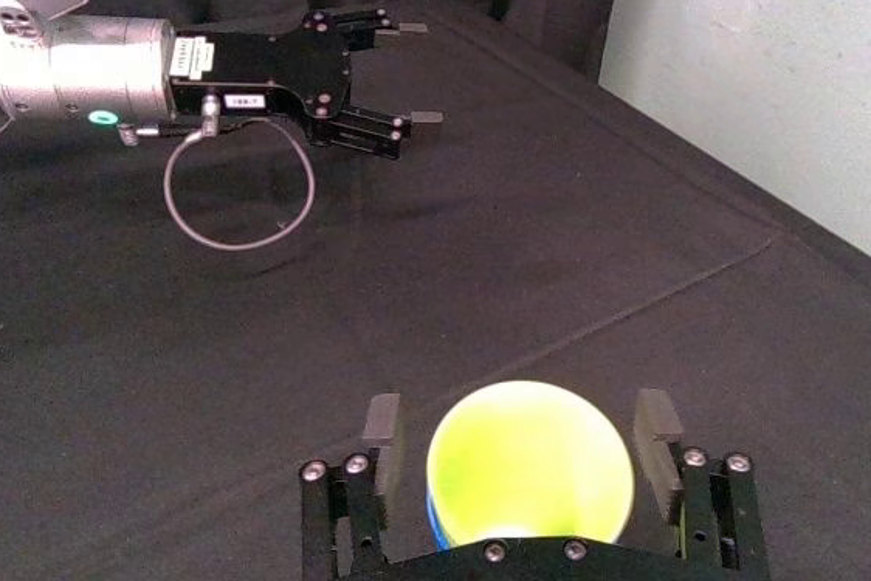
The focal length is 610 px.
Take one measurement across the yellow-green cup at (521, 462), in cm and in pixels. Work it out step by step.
Real size: about 6.4 cm
Endpoints: (427, 465), (630, 459)
Size in the image = sqrt((630 - 427)^2 + (465 - 459)^2) = 203 px
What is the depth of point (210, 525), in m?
0.264
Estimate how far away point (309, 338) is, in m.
0.350
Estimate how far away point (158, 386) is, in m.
0.319
